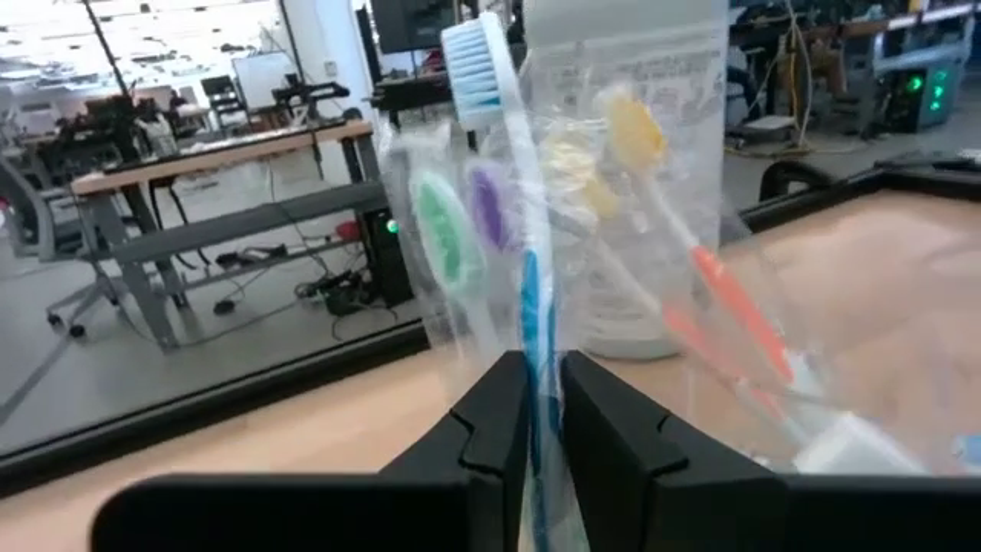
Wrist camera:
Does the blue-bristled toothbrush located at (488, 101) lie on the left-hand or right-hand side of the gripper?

left

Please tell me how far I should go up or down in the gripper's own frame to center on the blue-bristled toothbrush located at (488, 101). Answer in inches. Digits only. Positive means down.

-2.2

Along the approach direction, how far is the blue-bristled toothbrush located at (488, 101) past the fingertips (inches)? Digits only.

1.7

